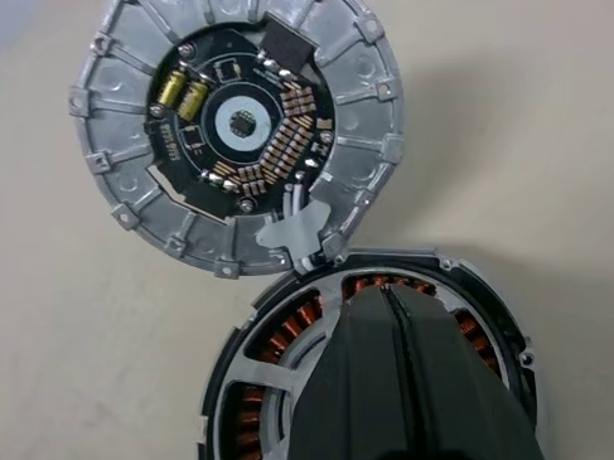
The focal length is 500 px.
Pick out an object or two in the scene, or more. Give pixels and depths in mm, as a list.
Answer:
- lid [236, 131]: 141 mm

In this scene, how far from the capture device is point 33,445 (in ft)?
0.671

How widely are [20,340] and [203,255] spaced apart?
0.153 m

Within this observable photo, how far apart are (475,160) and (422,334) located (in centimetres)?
11.7

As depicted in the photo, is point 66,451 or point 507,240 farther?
point 66,451

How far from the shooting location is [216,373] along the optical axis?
14.1 centimetres

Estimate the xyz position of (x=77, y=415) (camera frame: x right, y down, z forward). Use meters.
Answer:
(-0.093, 0.075, 0.202)

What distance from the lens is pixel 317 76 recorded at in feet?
0.445

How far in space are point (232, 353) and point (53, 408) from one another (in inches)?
4.56

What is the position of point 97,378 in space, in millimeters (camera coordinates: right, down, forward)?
(-87, 62, 207)

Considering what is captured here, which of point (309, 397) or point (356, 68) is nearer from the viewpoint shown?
point (309, 397)

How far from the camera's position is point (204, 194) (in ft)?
0.476

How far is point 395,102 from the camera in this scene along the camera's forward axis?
134 mm

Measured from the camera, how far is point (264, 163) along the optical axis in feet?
0.471

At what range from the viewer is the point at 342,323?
0.080 m

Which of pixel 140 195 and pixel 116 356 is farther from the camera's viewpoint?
pixel 116 356

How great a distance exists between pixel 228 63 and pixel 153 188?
1.59 inches

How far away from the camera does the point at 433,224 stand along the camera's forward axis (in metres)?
0.169
